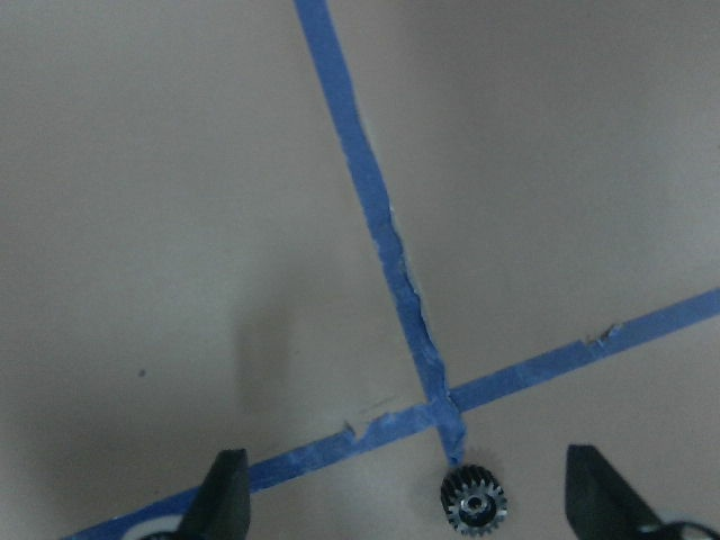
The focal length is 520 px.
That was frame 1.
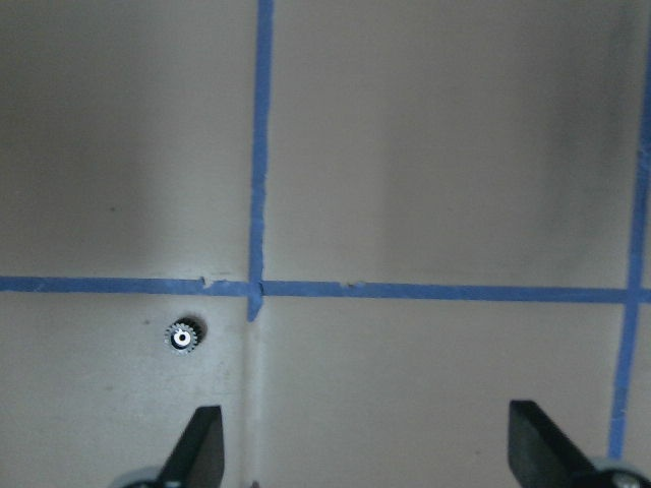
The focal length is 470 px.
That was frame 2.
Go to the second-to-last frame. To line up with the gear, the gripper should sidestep right.
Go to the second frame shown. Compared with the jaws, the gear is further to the left in the image.
